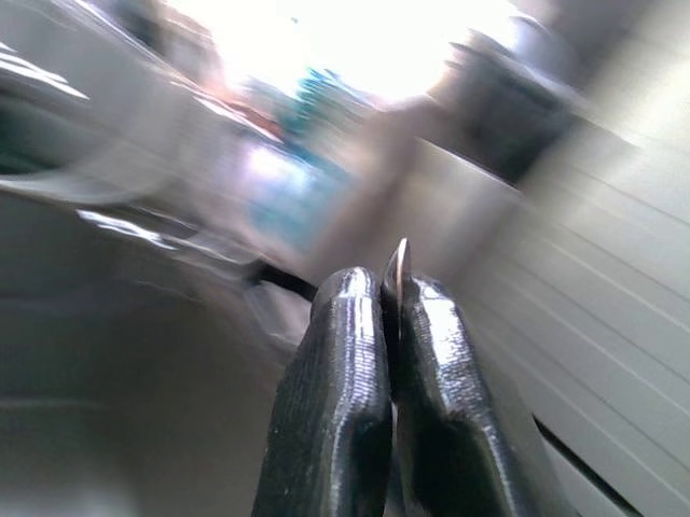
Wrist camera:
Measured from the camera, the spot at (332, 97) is 43.1 centimeters away.
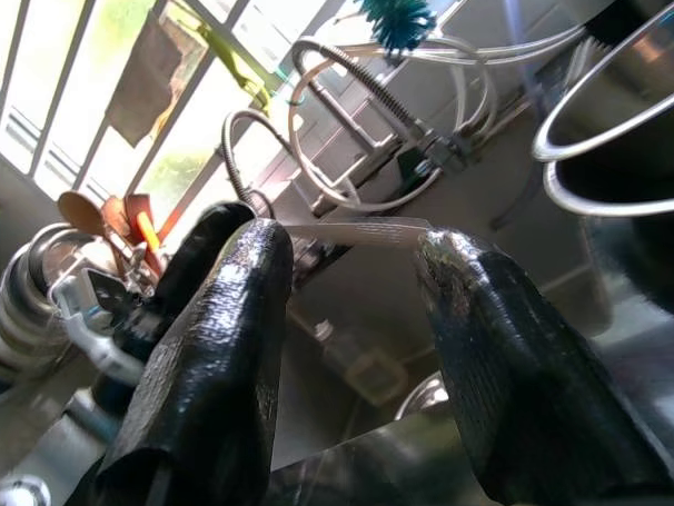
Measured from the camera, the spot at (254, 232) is 8.5 centimeters away.
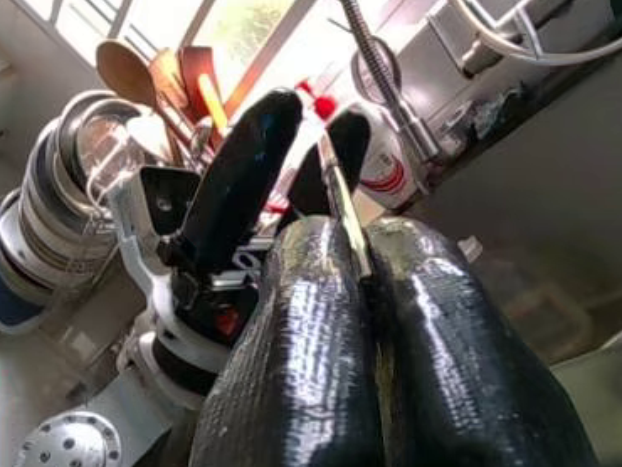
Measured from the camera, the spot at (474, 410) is 5.9 centimeters away.
